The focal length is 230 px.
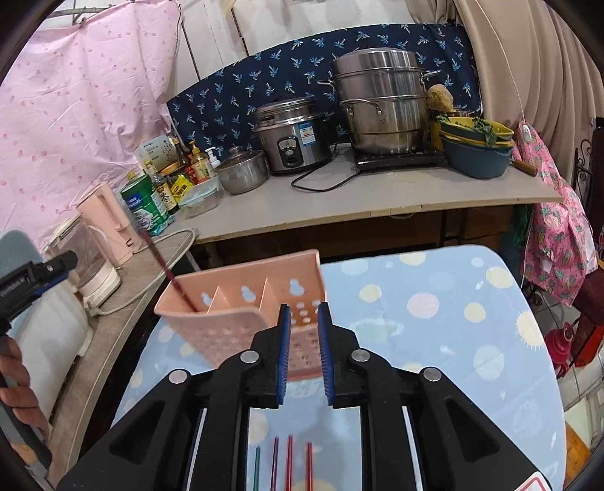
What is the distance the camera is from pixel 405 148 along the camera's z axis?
0.583m

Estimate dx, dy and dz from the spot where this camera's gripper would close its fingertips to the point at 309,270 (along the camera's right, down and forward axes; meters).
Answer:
(0.005, -0.019, 0.106)

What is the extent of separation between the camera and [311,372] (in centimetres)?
25.9

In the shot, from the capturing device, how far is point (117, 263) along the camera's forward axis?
544 mm

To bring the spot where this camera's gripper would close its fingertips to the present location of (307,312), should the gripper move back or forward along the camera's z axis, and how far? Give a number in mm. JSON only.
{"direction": "forward", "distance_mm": 139}

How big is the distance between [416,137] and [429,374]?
68.9 centimetres

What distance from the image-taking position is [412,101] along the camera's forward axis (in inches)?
19.12

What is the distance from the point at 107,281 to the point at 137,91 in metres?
0.829

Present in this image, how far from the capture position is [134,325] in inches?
15.52

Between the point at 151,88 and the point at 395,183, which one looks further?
the point at 151,88

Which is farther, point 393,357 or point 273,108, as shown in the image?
point 273,108

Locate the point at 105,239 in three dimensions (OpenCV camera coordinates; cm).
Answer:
(-57.4, -4.2, 49.8)

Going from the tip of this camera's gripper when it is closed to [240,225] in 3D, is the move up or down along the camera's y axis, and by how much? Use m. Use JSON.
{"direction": "up", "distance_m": 0.108}

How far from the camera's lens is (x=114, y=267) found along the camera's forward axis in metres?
0.536

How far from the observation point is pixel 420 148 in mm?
591

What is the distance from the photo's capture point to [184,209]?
0.700 metres

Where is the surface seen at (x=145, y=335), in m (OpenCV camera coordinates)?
(-0.364, 0.187, 0.423)

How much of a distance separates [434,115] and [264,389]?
86.3 cm

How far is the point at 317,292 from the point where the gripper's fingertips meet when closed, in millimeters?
117

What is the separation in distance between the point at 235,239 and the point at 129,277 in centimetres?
34.2

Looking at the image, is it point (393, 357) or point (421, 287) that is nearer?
point (393, 357)

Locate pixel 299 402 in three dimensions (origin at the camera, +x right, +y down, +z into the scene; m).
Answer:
(-0.005, 0.178, 0.239)

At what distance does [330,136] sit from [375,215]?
25.55 inches

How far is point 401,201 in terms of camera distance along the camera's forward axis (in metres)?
0.478

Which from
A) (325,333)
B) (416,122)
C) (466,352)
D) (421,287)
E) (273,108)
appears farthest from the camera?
(273,108)

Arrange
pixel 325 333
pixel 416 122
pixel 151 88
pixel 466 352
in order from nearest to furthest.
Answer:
1. pixel 325 333
2. pixel 466 352
3. pixel 416 122
4. pixel 151 88

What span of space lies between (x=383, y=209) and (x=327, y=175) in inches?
11.35
